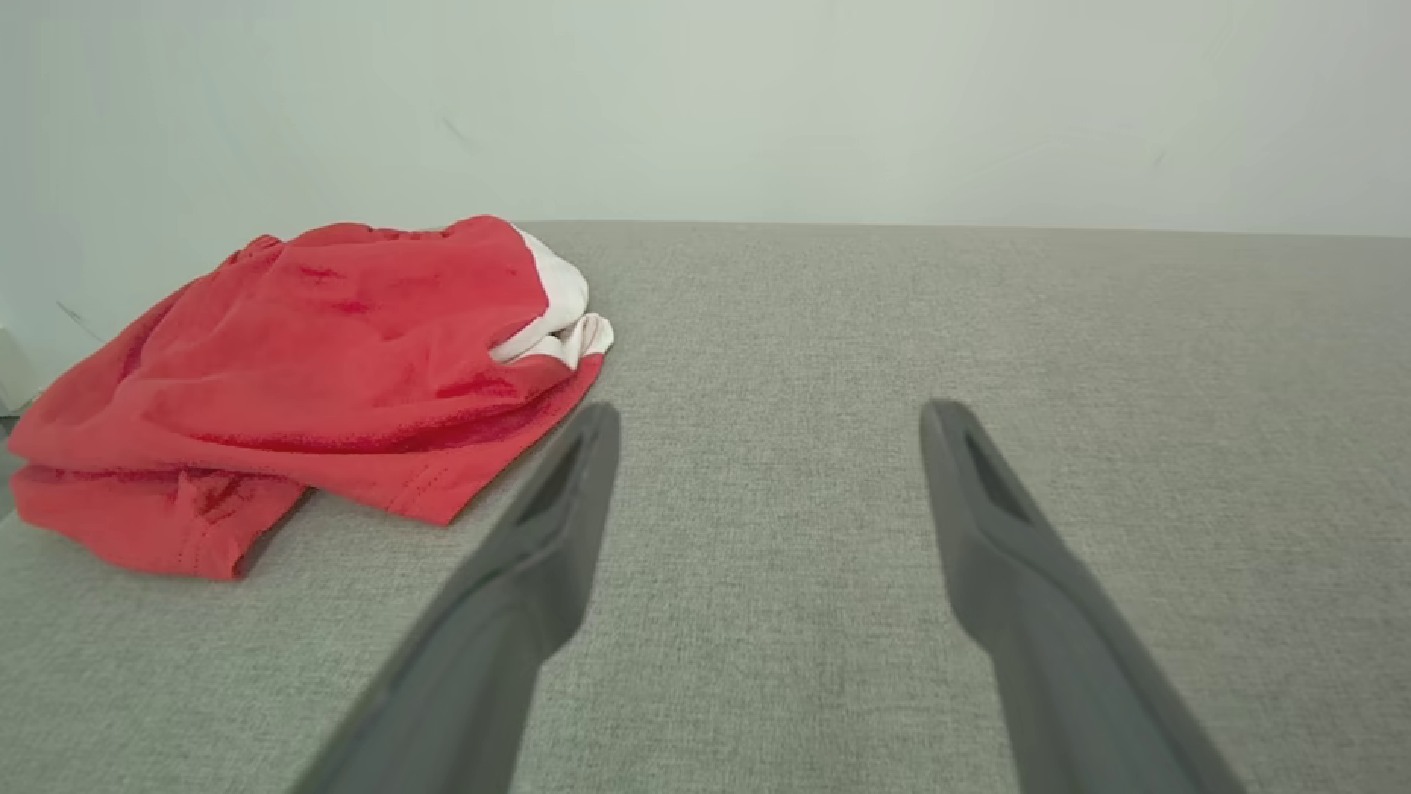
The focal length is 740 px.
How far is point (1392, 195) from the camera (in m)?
0.594
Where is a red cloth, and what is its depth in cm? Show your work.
Location: (305, 374)
Opposite edges: (28, 464), (498, 343)
Size in pixels = sqrt((498 - 28)**2 + (464 - 343)**2) = 485 px
True size ~ 17.2 cm
Distance from the camera = focal length * true size / size in pixels = 740 * 17.2 / 485 = 26.2 cm
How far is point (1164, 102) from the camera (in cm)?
57.1
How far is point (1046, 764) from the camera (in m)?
0.068
